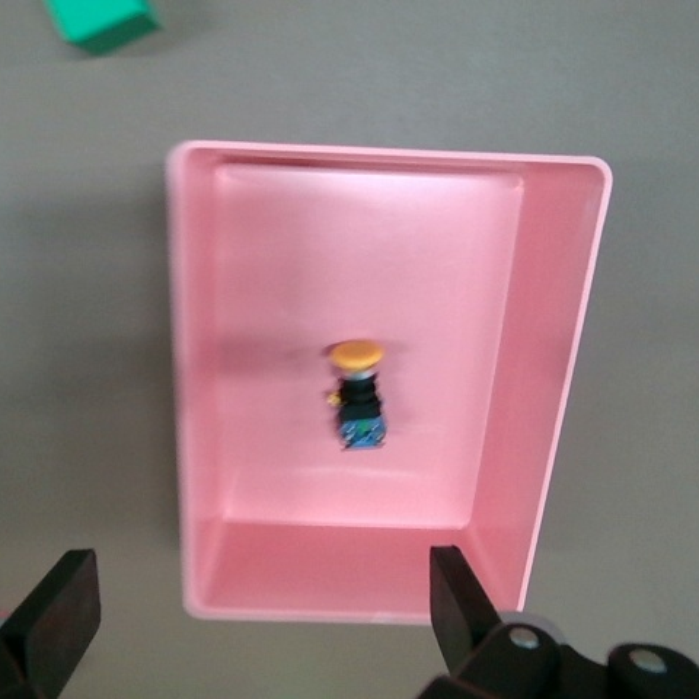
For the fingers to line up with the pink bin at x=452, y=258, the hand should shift 12.4 centimeters right.
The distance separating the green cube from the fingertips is 32.1 centimeters.
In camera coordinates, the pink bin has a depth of 41.7 centimeters.
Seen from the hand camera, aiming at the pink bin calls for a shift up.
